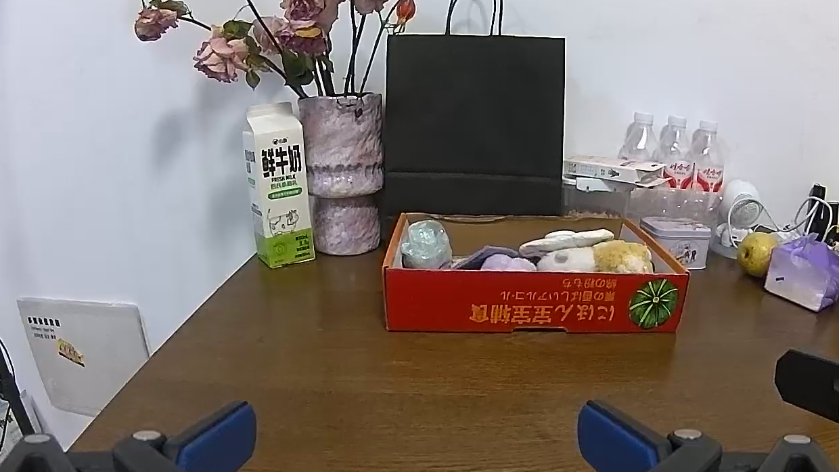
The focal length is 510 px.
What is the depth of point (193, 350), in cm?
49.8
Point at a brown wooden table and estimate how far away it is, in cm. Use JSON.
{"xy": [421, 391], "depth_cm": 43.2}
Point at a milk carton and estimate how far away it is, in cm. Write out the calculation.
Position in the image: (279, 187)
Edges: (251, 188), (307, 182)
Size in the image = √((307 − 251)² + (188 − 182)²) = 56 px
Real size ≈ 8.1 cm
Distance = focal length × real size ÷ size in the image = 510 × 8.1 ÷ 56 = 73.8 cm
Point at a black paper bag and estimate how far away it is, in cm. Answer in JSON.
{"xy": [475, 126], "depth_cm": 68.3}
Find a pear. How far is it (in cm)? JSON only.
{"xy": [757, 251], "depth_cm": 63.4}
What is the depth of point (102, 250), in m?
0.937
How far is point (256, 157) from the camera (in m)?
0.659
